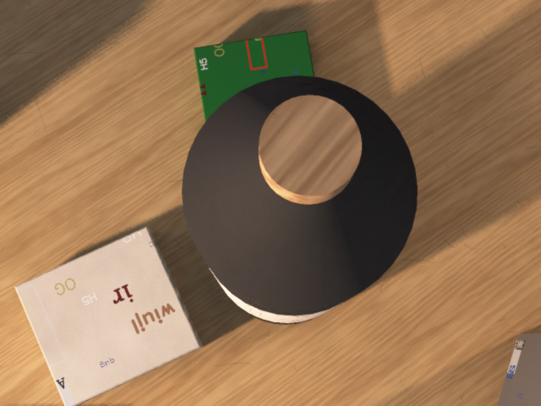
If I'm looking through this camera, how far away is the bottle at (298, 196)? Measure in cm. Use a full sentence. Seen from the camera, the bottle at (298, 196) lies at a depth of 27.7cm.
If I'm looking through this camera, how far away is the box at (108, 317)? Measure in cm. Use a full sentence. Seen from the camera, the box at (108, 317) lies at a depth of 54.9cm.
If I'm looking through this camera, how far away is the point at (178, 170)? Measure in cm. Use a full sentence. Seen from the camera, the point at (178, 170) lies at a depth of 59.0cm.
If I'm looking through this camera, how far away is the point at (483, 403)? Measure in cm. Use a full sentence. Seen from the camera, the point at (483, 403) lies at a depth of 57.0cm.
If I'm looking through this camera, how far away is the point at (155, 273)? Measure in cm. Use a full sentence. Seen from the camera, the point at (155, 273) lies at a depth of 55.3cm.
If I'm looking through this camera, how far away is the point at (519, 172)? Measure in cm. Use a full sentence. Seen from the camera, the point at (519, 172) lies at a depth of 59.2cm.
